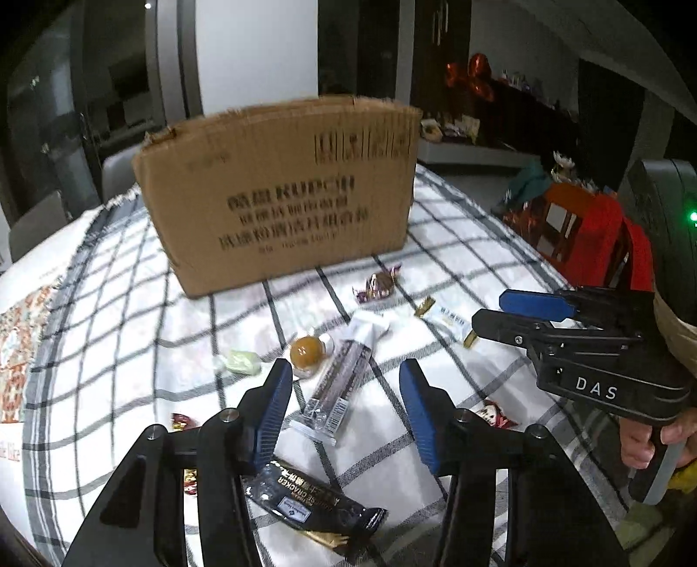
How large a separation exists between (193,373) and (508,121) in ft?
11.133

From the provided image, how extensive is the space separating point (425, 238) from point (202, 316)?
259 millimetres

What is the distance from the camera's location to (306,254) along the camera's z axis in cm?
24.7

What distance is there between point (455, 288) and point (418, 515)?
20.5cm

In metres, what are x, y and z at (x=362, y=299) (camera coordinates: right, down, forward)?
(0.015, 0.003, 0.241)

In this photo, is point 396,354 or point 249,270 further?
point 249,270

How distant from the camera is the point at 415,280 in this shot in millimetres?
259

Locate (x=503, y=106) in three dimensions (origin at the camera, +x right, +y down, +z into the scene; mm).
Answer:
(1708, -2044, 1962)

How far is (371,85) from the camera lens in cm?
239.4

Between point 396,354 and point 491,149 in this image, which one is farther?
point 491,149

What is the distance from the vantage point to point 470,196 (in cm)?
201.3

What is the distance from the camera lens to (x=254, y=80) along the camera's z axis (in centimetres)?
92.9

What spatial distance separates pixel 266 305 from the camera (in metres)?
0.234

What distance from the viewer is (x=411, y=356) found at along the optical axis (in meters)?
0.201

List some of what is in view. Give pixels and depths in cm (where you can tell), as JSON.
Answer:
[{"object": "checked tablecloth", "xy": [109, 349]}, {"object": "cardboard box", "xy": [279, 196], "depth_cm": 19.5}, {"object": "long silver packet", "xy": [340, 375], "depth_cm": 17.7}, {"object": "black cracker packet", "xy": [309, 502], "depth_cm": 12.1}]

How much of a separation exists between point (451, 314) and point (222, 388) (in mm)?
195

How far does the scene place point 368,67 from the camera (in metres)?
2.295

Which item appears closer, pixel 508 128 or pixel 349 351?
pixel 349 351
